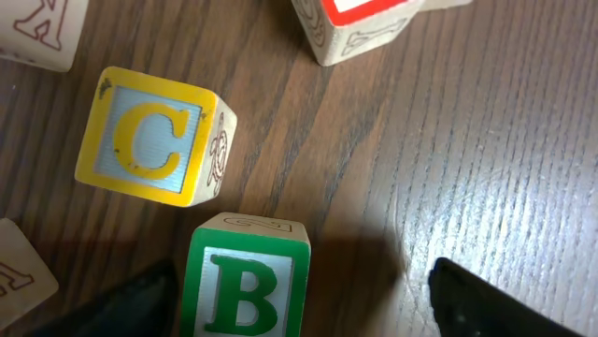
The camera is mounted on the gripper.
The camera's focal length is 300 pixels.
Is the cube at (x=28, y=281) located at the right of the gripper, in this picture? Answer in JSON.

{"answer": false}

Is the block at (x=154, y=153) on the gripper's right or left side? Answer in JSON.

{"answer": "left"}

